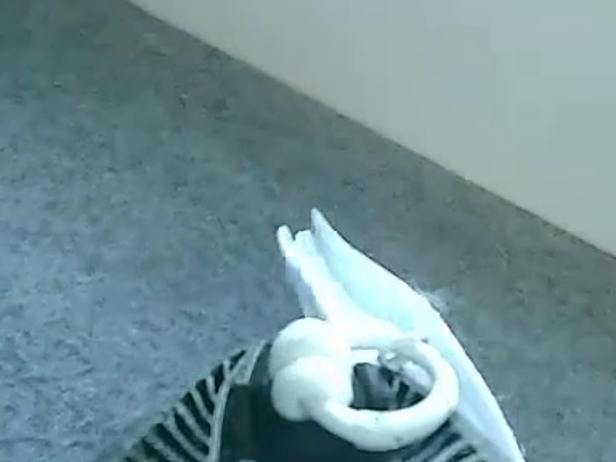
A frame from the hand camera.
Operator: What depth would a depth sensor at the camera report for point (608, 225)?
1) 46.0 centimetres 2) 24.3 centimetres
Robot: 1
Operator: Determine the distance from point (608, 225) to point (18, 268).
1) 21.2 centimetres 2) 34.9 centimetres
Robot: 2
Operator: What's the depth of point (122, 336) in this frame?
1) 20.4 centimetres 2) 33.7 centimetres 3) 12.3 centimetres 4) 55.9 centimetres
Robot: 2
Operator: Does the camera see point (379, 109) from a shorter distance than point (543, 416)?
1) No 2) Yes
Robot: 1
Operator: Depth estimate for point (284, 175), please.
1) 199.4 centimetres 2) 93.9 centimetres 3) 44.2 centimetres
Robot: 3
Operator: Looking at this photo, what's the depth of point (380, 377)?
1) 11.5 centimetres 2) 17.7 centimetres 3) 7.5 centimetres 4) 4.9 centimetres
Robot: 1
Operator: Point (18, 268): more than 20 centimetres from the lens or not?
1) Yes 2) No
Robot: 1
Operator: Report the point-to-point distance between point (284, 175) and point (543, 416).
1) 34.3 centimetres 2) 20.2 centimetres
Robot: 2
